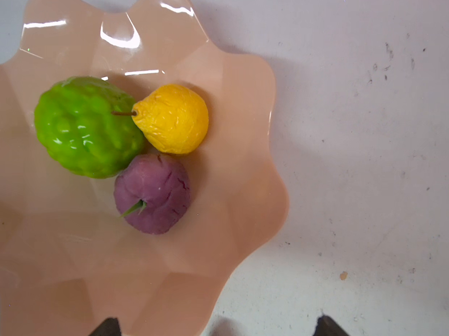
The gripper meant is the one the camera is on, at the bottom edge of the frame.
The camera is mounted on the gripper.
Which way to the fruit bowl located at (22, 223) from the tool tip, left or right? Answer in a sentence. Compared with the jaws, the fruit bowl located at (22, 223) is off to the left.
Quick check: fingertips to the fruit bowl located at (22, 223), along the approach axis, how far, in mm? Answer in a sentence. Only counting the approach direction, the fruit bowl located at (22, 223) is forward of the fingertip plane by 102 mm.
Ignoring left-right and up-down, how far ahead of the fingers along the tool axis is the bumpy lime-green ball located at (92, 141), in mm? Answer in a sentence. Counting only the direction the gripper points, the bumpy lime-green ball located at (92, 141) is ahead of the jaw tips by 104 mm.
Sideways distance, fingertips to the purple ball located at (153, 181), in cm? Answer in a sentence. The horizontal offset in the image from the tool tip to the purple ball located at (153, 181) is 4.4 cm left.
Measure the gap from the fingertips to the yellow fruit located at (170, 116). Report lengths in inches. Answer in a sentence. The straight-line distance between the gripper tips and the yellow fruit located at (170, 116) is 5.2 in.
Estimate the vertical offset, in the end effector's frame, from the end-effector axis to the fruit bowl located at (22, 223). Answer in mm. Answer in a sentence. The gripper's vertical error to the fruit bowl located at (22, 223), expressed in its own frame, is 20 mm down.
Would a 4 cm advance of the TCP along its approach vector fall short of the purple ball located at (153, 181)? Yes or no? Yes
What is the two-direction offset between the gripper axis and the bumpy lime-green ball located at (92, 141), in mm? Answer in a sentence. To line the gripper up with the bumpy lime-green ball located at (92, 141) in its own frame, it should move 85 mm left and 41 mm up.
